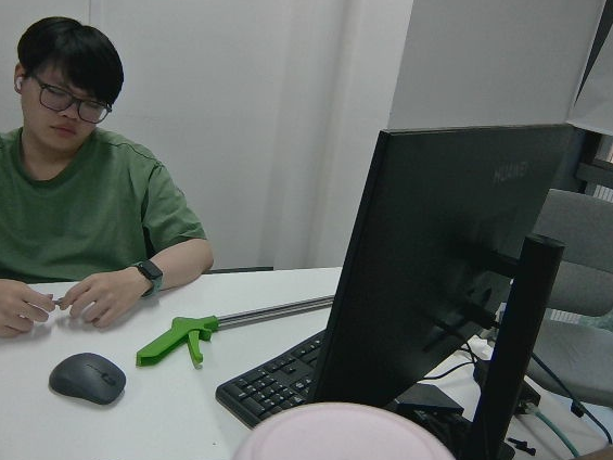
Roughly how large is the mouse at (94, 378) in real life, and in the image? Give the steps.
Real span ≈ 9.8 cm
Endpoints: (55, 368), (124, 386)
Span in the image = √((124 - 55)² + (386 - 368)²) = 71 px
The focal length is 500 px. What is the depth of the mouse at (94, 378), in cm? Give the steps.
Distance from the camera = focal length × real span / span in the image = 500 × 9.8 / 71 = 69.0 cm
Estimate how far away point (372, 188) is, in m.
0.380
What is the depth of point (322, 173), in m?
2.183
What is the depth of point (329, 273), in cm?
116.7
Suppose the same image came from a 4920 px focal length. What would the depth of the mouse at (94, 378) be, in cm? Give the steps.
Distance from the camera = focal length × real span / span in the image = 4920 × 9.8 / 71 = 679.1 cm
